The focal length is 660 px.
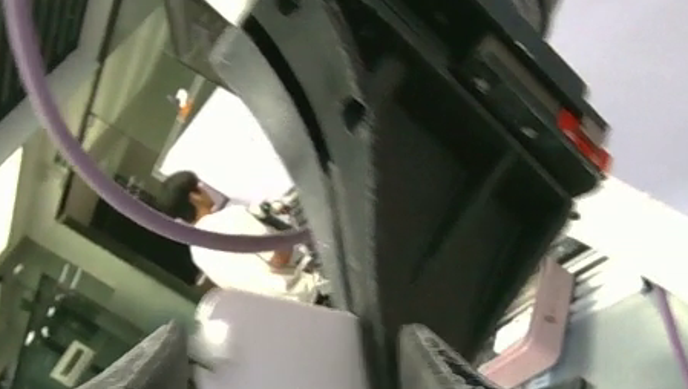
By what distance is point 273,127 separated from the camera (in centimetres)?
19.3

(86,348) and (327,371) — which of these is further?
(86,348)

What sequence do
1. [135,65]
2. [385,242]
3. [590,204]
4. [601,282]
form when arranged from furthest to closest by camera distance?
[135,65] → [601,282] → [590,204] → [385,242]

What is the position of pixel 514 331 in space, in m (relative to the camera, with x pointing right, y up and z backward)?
(0.252, -0.205, -0.988)

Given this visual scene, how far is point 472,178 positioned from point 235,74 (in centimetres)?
7.5

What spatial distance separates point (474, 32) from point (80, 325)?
5.210 meters

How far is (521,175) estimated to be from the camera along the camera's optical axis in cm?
18.0

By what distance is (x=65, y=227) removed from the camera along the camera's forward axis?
16.338 ft

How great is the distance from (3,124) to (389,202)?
489.6 centimetres

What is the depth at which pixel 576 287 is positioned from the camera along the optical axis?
100.3cm

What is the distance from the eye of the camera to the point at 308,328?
0.150 meters

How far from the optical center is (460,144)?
0.590ft

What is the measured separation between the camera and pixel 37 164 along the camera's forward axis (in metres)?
5.017

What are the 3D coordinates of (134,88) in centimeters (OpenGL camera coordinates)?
(-147.4, 74.0, -463.1)

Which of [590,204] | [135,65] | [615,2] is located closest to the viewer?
[590,204]

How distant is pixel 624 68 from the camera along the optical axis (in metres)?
0.715

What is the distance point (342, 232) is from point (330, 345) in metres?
0.031

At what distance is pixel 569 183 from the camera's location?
0.182 metres

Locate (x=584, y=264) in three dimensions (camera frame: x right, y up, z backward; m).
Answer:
(0.362, -0.107, -1.012)

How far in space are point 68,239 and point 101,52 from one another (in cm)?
145.2

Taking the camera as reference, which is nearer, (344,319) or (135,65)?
(344,319)

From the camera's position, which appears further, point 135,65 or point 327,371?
point 135,65

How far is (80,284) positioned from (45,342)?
1.648 ft
